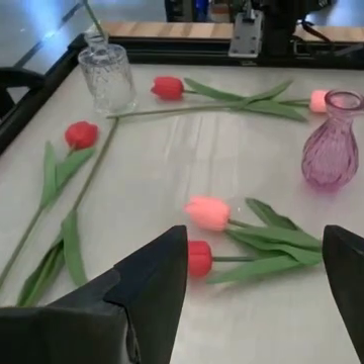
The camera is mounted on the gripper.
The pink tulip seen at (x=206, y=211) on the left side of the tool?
Yes
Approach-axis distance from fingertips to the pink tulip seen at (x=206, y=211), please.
Roughly 19.5 centimeters
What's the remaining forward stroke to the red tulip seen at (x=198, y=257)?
Roughly 14.9 centimeters
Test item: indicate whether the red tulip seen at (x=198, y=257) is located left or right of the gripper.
Left
